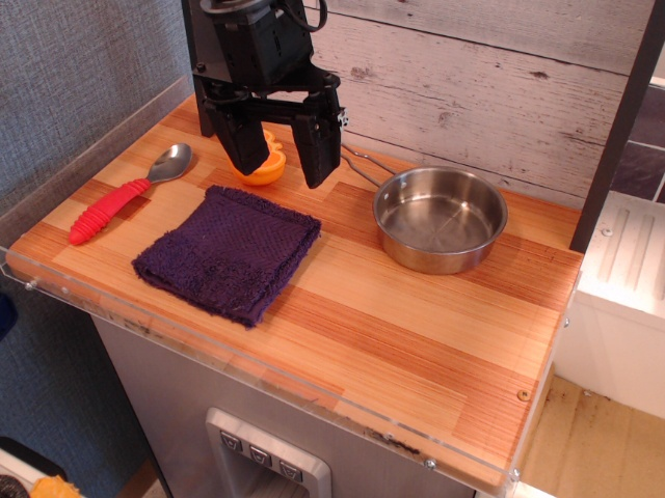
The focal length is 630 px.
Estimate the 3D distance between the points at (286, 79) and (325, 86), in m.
0.028
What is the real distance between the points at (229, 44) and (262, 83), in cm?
2.7
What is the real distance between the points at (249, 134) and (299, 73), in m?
0.066
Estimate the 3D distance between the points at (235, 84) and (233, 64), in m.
0.012
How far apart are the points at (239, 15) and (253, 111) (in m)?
0.068
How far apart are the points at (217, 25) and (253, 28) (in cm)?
2.3
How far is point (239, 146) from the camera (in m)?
0.393
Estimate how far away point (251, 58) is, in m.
0.337
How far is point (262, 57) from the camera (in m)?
0.334
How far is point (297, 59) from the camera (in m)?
0.359
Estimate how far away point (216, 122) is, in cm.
38.2
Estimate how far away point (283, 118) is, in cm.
36.3
